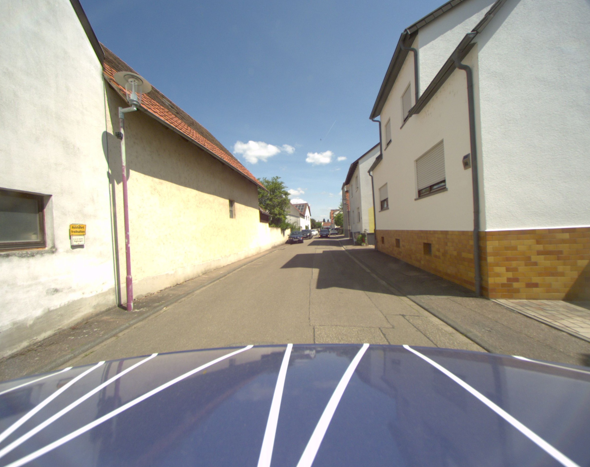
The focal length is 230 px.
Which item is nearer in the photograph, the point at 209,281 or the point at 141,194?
the point at 141,194

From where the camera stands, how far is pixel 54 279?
370 centimetres

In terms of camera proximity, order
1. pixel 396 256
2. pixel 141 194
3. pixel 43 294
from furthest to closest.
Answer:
1. pixel 396 256
2. pixel 141 194
3. pixel 43 294

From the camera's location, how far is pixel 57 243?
3.79 m

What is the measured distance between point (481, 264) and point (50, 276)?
7733 mm

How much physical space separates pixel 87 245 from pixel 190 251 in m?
3.55

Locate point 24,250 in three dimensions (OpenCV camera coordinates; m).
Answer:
(-4.32, 0.27, 3.49)

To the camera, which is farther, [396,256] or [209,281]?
[396,256]

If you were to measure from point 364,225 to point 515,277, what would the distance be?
582 inches

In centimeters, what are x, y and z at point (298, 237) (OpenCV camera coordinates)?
(30, 47, 2557)

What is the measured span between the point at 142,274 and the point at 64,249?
1994 mm

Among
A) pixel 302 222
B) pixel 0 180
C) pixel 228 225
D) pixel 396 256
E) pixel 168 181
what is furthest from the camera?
pixel 302 222

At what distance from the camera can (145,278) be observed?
582 cm

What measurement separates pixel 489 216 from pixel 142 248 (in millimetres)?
7814

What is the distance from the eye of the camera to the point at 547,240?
4152mm

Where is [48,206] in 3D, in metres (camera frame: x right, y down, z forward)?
(-4.14, -0.44, 3.69)

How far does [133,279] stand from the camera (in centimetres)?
545

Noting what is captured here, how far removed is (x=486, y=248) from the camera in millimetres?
4390

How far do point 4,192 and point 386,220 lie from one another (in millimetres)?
12317

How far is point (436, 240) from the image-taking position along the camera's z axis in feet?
20.8

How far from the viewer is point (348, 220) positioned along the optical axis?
107 ft

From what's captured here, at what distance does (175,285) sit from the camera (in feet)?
22.8

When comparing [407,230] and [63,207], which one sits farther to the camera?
[407,230]
